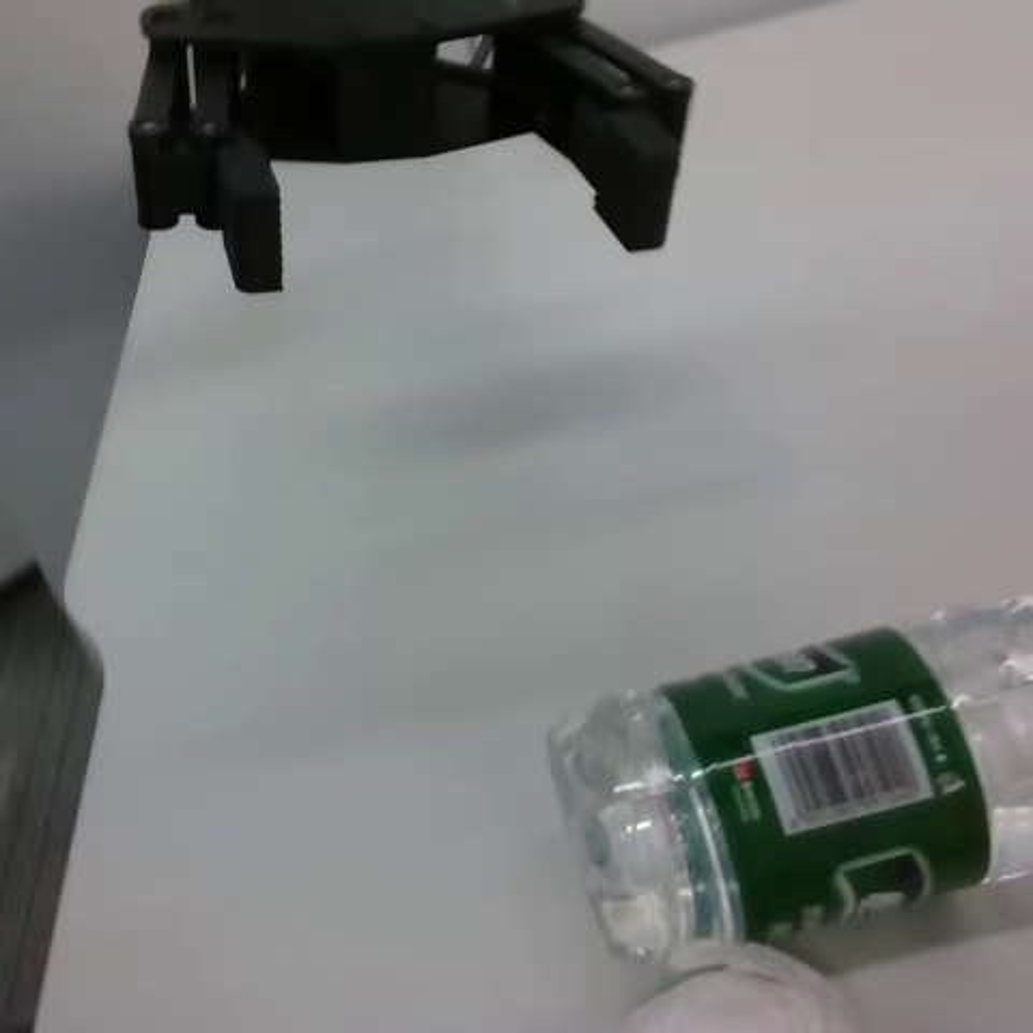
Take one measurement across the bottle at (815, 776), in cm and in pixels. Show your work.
Real size ≈ 5.6 cm
Edge pixels: (785, 656), (851, 916)
Size in pixels = √((851 − 785)² + (916 − 656)²) = 268 px
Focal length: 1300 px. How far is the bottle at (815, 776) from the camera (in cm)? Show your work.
Distance from the camera = focal length × real size ÷ size in pixels = 1300 × 5.6 ÷ 268 = 27.2 cm
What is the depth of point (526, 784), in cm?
35.9
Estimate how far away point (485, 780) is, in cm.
36.4
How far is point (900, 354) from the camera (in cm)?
47.3
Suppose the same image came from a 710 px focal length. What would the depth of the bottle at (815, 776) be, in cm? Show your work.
Distance from the camera = focal length × real size ÷ size in pixels = 710 × 5.6 ÷ 268 = 14.8 cm
